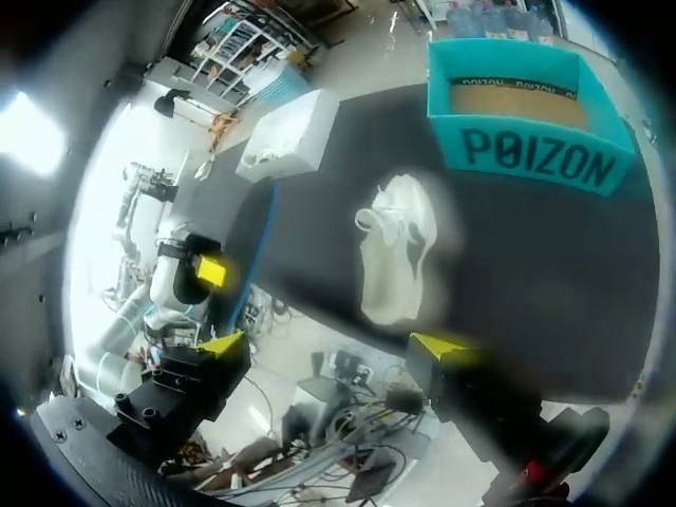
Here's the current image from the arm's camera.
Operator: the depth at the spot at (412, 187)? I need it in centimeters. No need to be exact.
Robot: 39
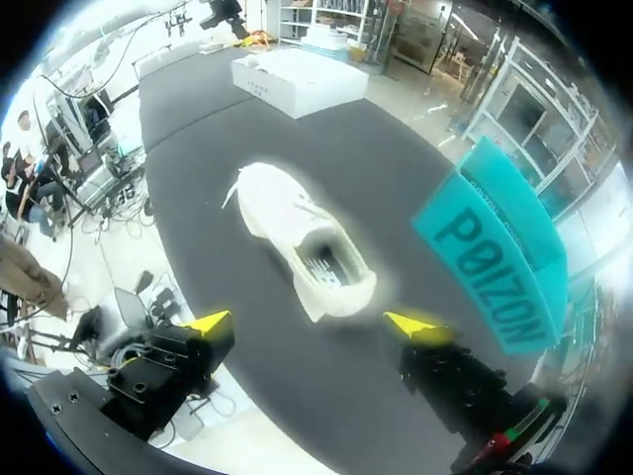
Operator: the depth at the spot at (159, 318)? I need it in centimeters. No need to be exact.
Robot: 78
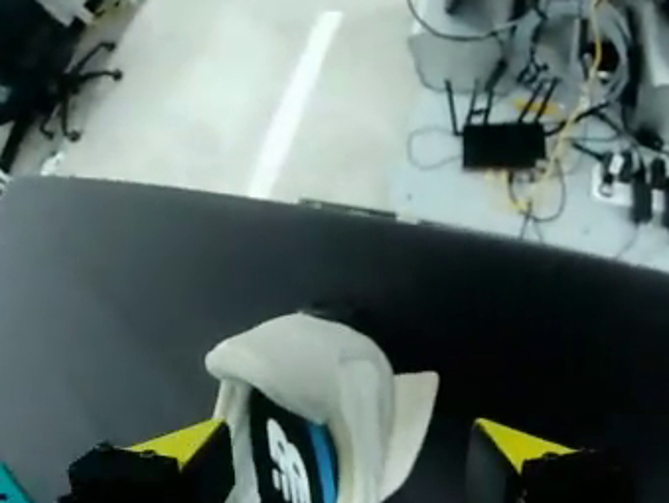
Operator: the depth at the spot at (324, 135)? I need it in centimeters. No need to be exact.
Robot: 123
